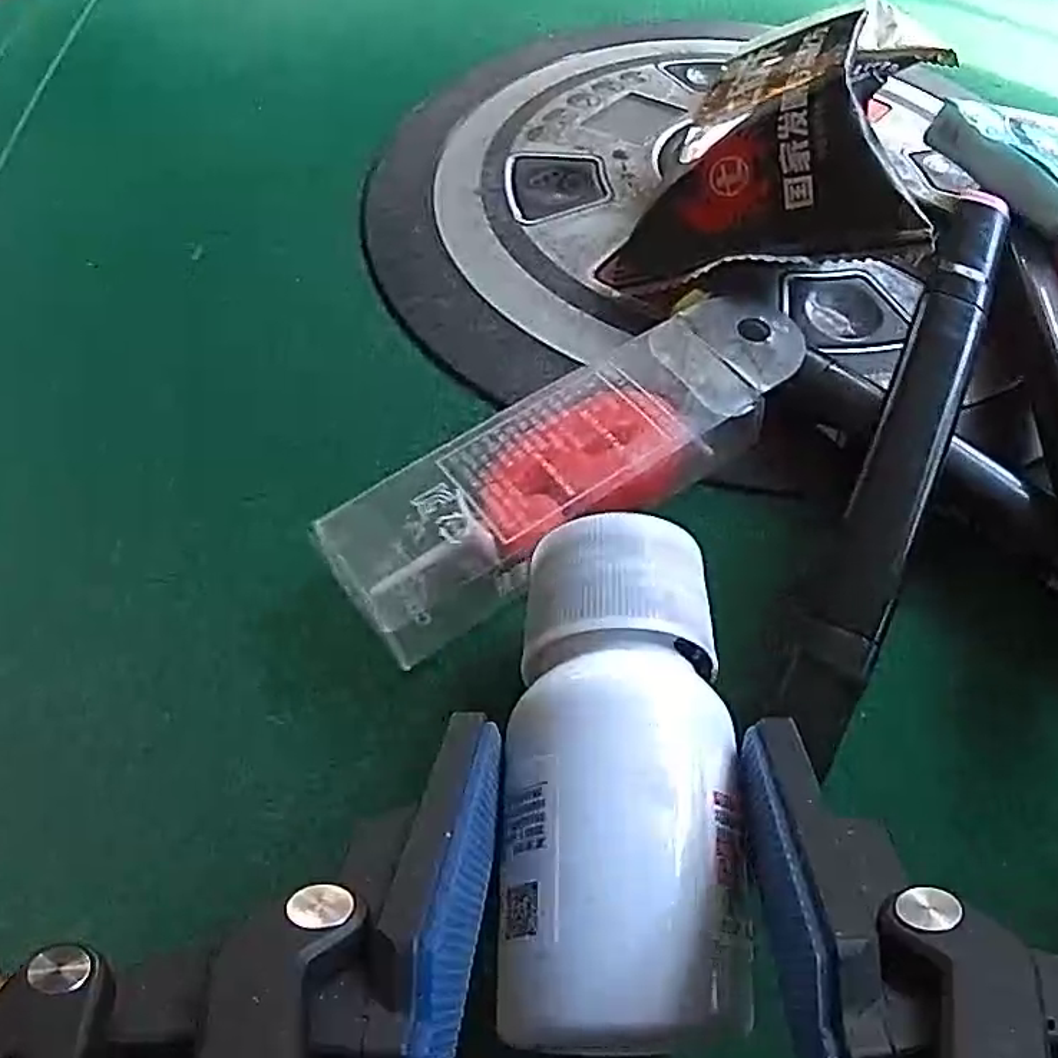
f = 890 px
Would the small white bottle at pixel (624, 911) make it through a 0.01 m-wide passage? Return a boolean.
false
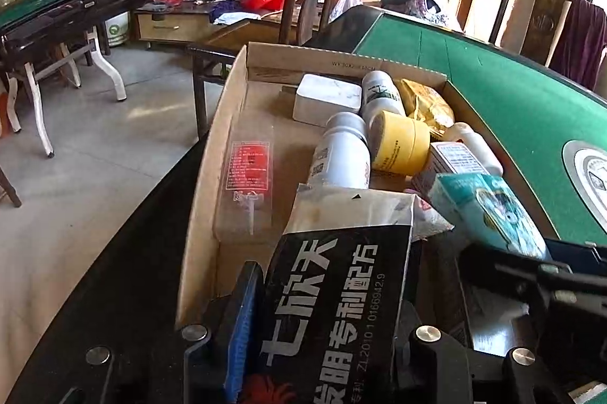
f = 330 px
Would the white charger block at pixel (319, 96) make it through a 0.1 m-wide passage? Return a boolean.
true
